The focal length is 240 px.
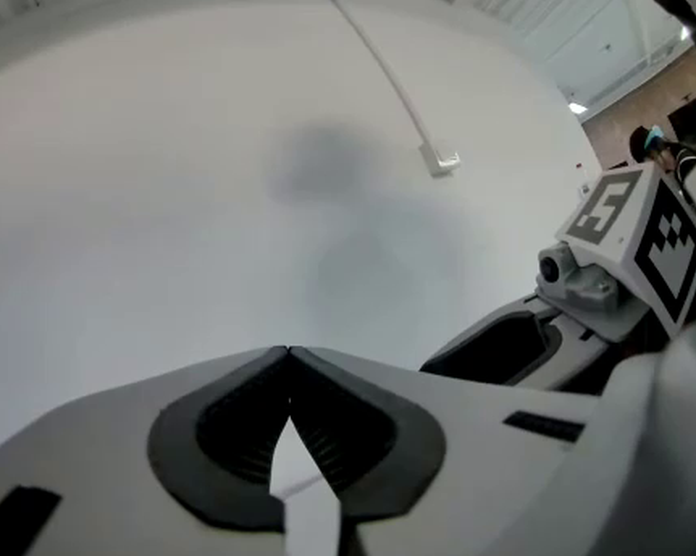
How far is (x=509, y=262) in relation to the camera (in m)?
0.659

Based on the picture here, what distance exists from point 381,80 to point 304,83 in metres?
0.241

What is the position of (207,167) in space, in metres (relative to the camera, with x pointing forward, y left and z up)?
(0.378, 0.264, 0.207)

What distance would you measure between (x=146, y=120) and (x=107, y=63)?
278 millimetres

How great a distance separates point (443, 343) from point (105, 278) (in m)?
0.684

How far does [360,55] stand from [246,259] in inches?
26.53

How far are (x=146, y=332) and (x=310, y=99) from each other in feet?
1.978

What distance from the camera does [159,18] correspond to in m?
0.310

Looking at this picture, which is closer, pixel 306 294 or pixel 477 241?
pixel 306 294

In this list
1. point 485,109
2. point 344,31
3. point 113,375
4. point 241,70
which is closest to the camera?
point 113,375

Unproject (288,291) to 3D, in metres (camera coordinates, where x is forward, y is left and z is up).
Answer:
(0.428, 0.105, -0.026)

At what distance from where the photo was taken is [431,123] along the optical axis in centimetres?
60.1

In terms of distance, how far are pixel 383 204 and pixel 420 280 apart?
180 millimetres

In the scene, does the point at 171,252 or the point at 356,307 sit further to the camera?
the point at 356,307

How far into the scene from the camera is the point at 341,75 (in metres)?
0.508

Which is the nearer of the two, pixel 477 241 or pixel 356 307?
pixel 356 307

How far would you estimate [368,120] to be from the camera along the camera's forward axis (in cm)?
52.2

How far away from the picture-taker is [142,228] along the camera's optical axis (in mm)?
332

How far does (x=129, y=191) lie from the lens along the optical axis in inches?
12.58

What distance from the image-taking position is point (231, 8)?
0.397m

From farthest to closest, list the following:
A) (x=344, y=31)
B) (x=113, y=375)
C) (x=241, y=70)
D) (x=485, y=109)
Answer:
(x=485, y=109), (x=344, y=31), (x=241, y=70), (x=113, y=375)

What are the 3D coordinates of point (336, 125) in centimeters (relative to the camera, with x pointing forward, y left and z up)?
(48.7, 1.4, 34.5)

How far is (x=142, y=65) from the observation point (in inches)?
12.20
